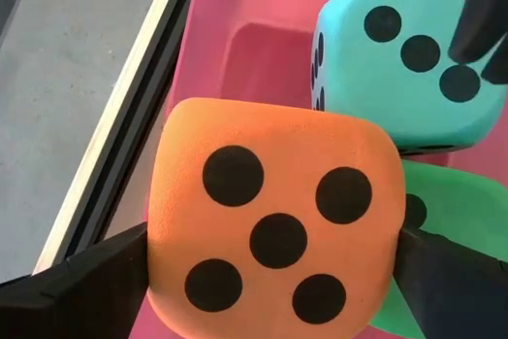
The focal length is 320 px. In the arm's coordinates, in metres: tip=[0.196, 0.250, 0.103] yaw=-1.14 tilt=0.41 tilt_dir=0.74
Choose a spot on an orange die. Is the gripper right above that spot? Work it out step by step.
Orange die: at (275, 228)
Spot straight below the gripper: (272, 232)
Gap right in the picture ≈ 0.001 m
Gap up in the picture ≈ 0.003 m
Picture right, in the arm's axes = (cos(yaw), sin(yaw)) = (cos(-1.14), sin(-1.14)) = (0.418, -0.909)
Picture up, in the arm's axes = (-sin(yaw), cos(yaw)) = (0.909, 0.418)
Move = gap right × picture right + gap up × picture up = 0.001 × (0.418, -0.909) + 0.003 × (0.909, 0.418) = (0.003, 0.000) m
New position = tip + move = (0.196, 0.250) + (0.003, 0.000) = (0.199, 0.250) m
Distance to move = √(0.003² + 0.000²) = 0.003 m
Lined up (within 0.02 m)? 0.003 < 0.02, so yes
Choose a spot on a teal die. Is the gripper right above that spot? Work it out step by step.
Teal die: at (397, 67)
Spot straight below the gripper: (272, 232)
Gap right in the picture ≈ 0.046 m
Gap up in the picture ≈ 0.058 m
Picture right, in the arm's axes = (cos(yaw), sin(yaw)) = (cos(-1.14), sin(-1.14)) = (0.418, -0.909)
Picture up, in the arm's axes = (-sin(yaw), cos(yaw)) = (0.909, 0.418)
Move = gap right × picture right + gap up × picture up = 0.046 × (0.418, -0.909) + 0.058 × (0.909, 0.418) = (0.072, -0.018) m
New position = tip + move = (0.196, 0.250) + (0.072, -0.018) = (0.268, 0.232) m
Distance to move = √(0.072² + (-0.018)²) = 0.074 m
Lined up (within 0.02 m)? 0.074 ≥ 0.02, so no
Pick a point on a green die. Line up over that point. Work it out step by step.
Green die: at (460, 219)
Spot straight below the gripper: (272, 232)
Gap right in the picture ≈ 0.067 m
Gap up in the picture ≈ 0.004 m
Picture right, in the arm's axes = (cos(yaw), sin(yaw)) = (cos(-1.14), sin(-1.14)) = (0.418, -0.909)
Picture up, in the arm's axes = (-sin(yaw), cos(yaw)) = (0.909, 0.418)
Move = gap right × picture right + gap up × picture up = 0.067 × (0.418, -0.909) + 0.004 × (0.909, 0.418) = (0.032, -0.059) m
New position = tip + move = (0.196, 0.250) + (0.032, -0.059) = (0.228, 0.191) m
Distance to move = √(0.032² + (-0.059)²) = 0.067 m
Lined up before moving (within 0.02 m)? 0.067 ≥ 0.02, so no
